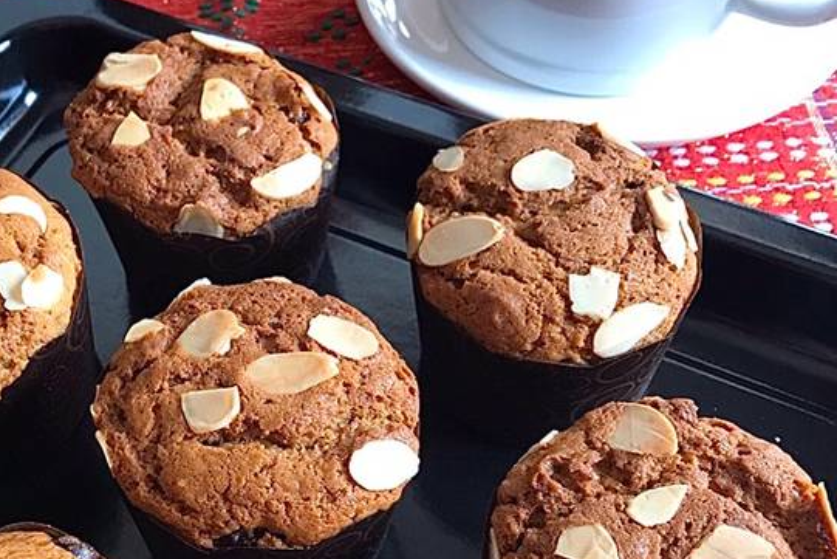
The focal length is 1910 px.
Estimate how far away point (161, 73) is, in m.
0.460
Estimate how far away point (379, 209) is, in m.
0.488
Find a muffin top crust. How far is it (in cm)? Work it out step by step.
Pixel: (259, 415)
Edge pixels: (92, 409), (416, 425)
Apparent size = √((416 − 92)² + (425 − 409)²) = 324 px
True size ≈ 6.8 cm
Depth = focal length × true size ÷ apparent size = 1910 × 6.8 ÷ 324 = 40.1 cm
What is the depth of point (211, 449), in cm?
39.1
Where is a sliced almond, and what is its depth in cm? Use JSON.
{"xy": [732, 558], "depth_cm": 37.3}
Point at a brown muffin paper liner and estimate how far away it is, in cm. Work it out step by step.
Pixel: (528, 381)
Edge pixels: (423, 384), (661, 360)
Apparent size = √((661 − 423)² + (384 − 360)²) = 239 px
True size ≈ 5.4 cm
Depth = focal length × true size ÷ apparent size = 1910 × 5.4 ÷ 239 = 43.2 cm
